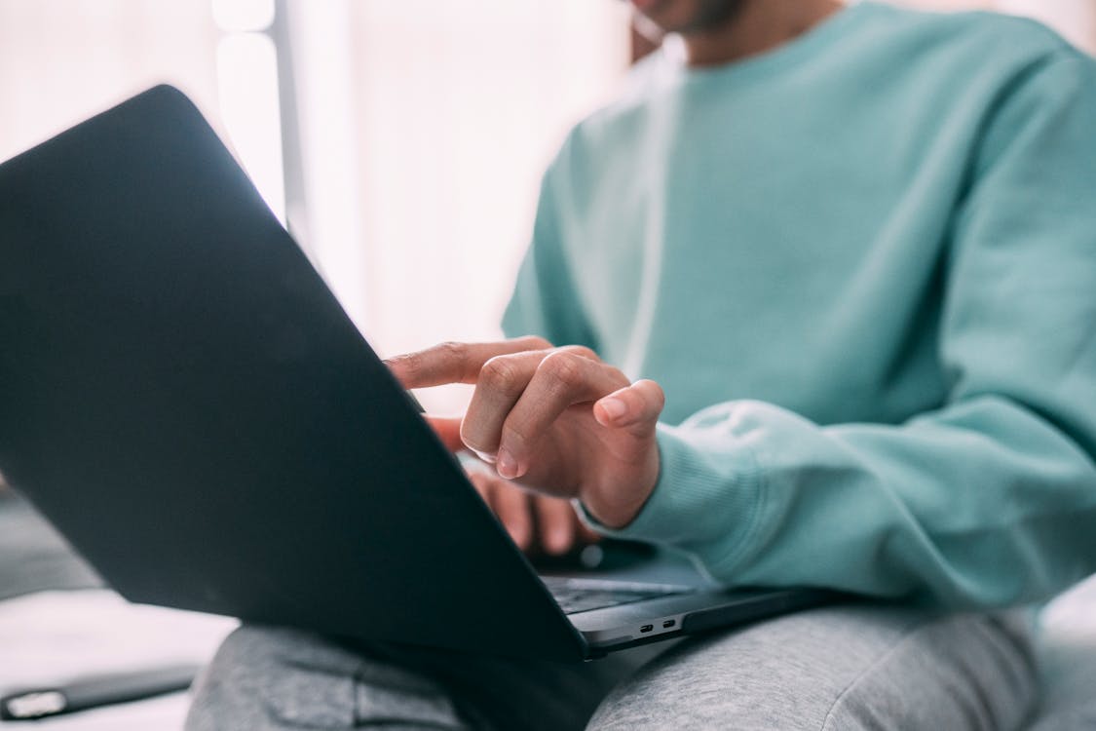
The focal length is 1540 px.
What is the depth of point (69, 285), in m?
0.694
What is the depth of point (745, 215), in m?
1.106
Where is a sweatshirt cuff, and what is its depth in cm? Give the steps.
Pixel: (696, 499)
Endpoints: (590, 527), (760, 481)
Apparent size = sqrt((760 - 590)^2 + (527 - 481)^2) = 176 px
Actual size ≈ 9.0 cm
Distance = focal length * actual size / apparent size = 1540 * 9.0 / 176 = 78.8 cm
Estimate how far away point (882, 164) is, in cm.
104.4
